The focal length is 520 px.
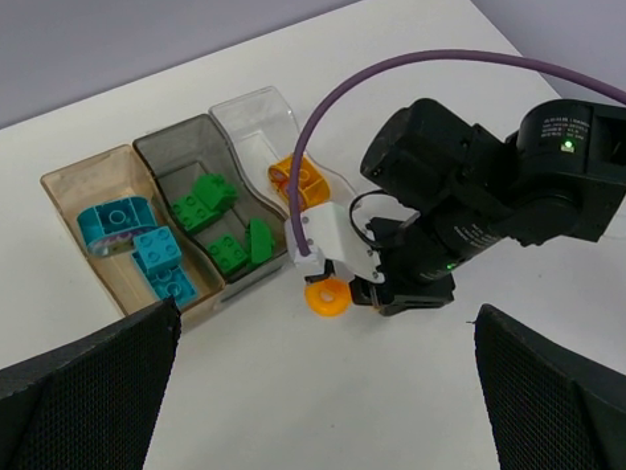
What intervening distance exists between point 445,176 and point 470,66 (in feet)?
1.583

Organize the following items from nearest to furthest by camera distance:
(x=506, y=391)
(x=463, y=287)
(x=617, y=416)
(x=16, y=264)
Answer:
(x=617, y=416)
(x=506, y=391)
(x=16, y=264)
(x=463, y=287)

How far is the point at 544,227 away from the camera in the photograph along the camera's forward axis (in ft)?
1.038

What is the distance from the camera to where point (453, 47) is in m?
0.768

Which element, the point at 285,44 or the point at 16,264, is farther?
the point at 285,44

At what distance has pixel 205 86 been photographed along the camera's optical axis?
607 mm

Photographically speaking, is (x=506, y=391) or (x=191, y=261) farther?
(x=191, y=261)

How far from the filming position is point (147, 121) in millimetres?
565

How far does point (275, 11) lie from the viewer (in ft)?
2.128

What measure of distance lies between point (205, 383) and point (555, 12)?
726mm

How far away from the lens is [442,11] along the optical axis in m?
0.790

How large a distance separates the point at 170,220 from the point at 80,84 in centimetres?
18.0

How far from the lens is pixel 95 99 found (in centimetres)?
56.0

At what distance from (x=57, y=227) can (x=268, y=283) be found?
201 mm

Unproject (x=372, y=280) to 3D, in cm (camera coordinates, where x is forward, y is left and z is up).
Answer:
(41.1, -4.8, -3.6)

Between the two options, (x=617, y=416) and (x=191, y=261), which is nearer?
(x=617, y=416)

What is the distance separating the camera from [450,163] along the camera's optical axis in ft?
1.093

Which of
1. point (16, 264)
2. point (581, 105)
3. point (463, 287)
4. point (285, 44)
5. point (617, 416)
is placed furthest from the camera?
point (285, 44)

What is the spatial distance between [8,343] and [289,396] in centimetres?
24.0

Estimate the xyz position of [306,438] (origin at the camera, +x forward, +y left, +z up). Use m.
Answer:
(0.463, 0.006, -0.184)

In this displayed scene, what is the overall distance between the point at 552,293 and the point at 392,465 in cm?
29.5

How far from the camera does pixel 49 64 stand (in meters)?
0.495

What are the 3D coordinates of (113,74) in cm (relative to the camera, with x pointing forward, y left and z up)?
(55.8, 20.9, 16.7)
